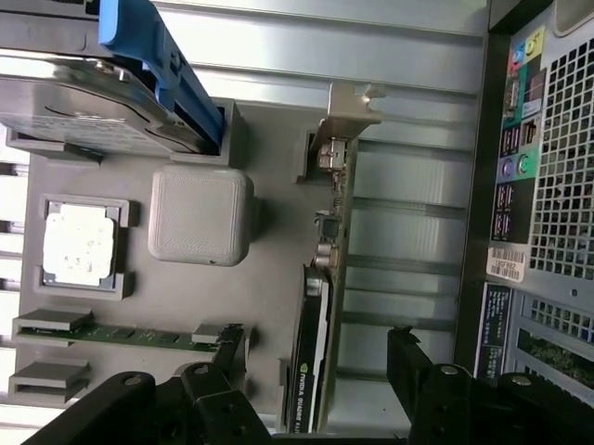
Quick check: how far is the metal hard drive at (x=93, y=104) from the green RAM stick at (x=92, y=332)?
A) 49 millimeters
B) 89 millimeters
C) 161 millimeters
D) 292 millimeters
C)
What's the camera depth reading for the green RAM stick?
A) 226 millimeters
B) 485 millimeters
A)
